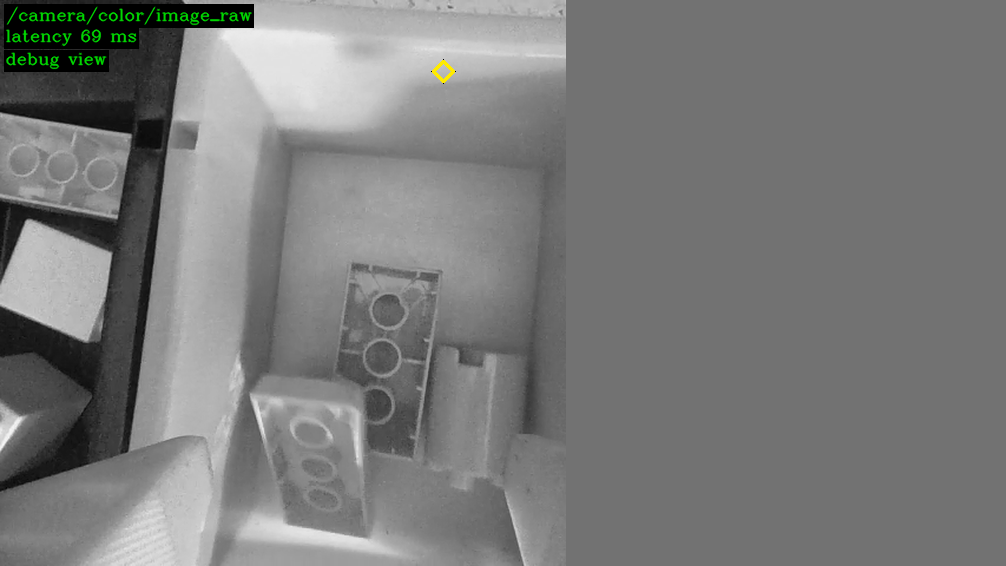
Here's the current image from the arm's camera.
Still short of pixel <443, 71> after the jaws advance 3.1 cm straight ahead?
Yes

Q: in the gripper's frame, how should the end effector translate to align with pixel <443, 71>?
Right: 2 cm, up: 7 cm

